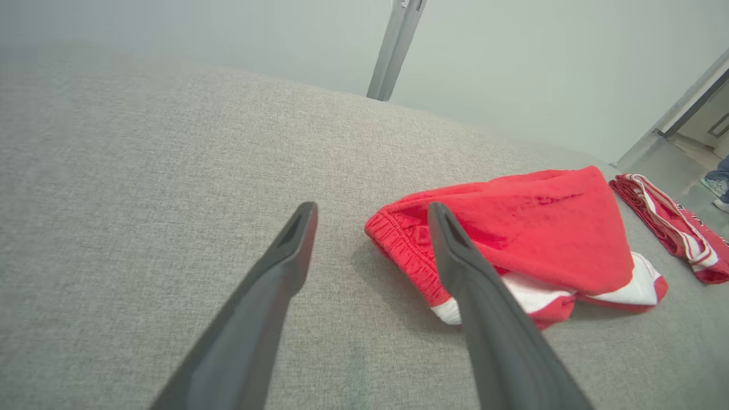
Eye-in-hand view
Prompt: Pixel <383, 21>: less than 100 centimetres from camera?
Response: yes

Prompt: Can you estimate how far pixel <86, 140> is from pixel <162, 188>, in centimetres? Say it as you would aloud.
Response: eight centimetres

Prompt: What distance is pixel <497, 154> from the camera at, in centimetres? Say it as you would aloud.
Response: forty centimetres

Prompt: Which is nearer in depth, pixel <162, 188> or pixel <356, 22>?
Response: pixel <162, 188>

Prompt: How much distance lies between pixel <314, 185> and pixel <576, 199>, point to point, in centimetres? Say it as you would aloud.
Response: twenty-two centimetres

